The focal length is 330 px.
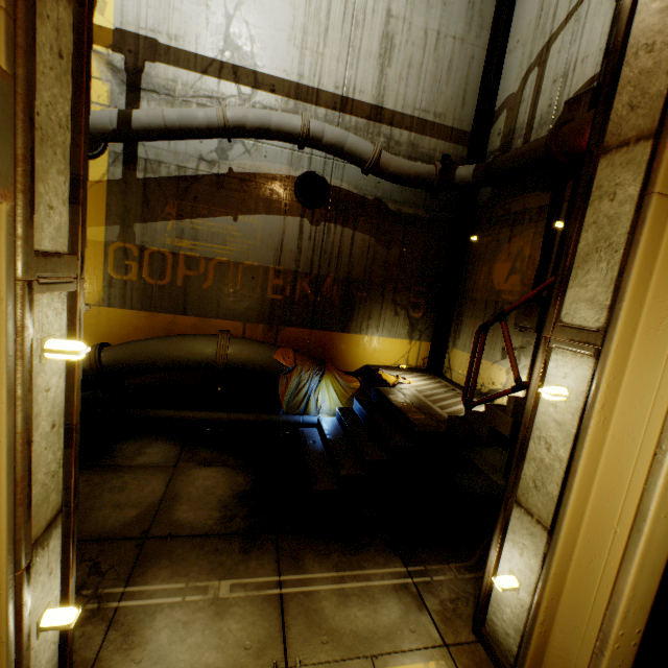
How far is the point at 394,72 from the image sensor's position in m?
7.80

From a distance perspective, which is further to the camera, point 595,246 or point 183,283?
point 183,283

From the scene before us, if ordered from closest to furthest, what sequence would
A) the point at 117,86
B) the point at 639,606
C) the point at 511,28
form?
the point at 639,606 < the point at 117,86 < the point at 511,28

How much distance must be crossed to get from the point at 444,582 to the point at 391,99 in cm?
933

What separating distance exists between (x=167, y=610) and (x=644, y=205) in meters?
4.93

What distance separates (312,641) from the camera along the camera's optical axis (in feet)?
9.89

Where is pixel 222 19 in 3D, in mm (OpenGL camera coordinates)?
(-2288, 6478, -6875)

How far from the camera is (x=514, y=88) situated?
24.3 ft

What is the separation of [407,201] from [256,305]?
4579 mm

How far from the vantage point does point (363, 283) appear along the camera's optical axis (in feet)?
28.0

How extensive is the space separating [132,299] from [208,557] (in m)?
5.83

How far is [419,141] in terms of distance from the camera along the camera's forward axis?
8211 millimetres

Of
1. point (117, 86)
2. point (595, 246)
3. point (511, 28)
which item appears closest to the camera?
point (595, 246)

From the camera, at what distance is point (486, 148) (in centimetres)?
812

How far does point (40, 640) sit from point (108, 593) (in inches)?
49.1

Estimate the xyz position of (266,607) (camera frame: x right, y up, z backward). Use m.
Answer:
(-0.66, -2.67, -3.26)

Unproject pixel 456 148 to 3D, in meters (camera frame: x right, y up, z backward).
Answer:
(3.10, 4.69, -8.45)

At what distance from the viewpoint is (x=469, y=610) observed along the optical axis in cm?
355

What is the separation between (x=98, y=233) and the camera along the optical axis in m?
7.06

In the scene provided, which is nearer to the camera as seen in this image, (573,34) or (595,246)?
(595,246)

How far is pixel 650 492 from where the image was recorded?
187 centimetres

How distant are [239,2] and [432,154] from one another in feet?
17.1
